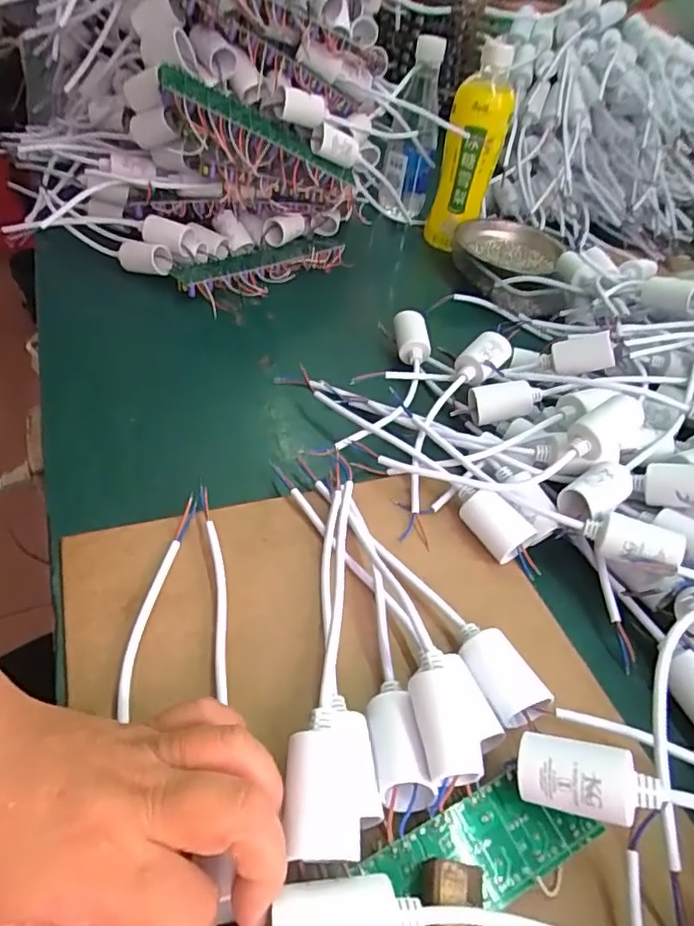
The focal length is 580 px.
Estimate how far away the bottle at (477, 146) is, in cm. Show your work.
Edge pixels: (498, 38), (448, 251)
True size ≈ 24.0 cm
Size in pixels = √((498 − 448)² + (251 − 38)²) = 219 px
Depth = focal length × true size / size in pixels = 580 × 24.0 / 219 = 63.6 cm
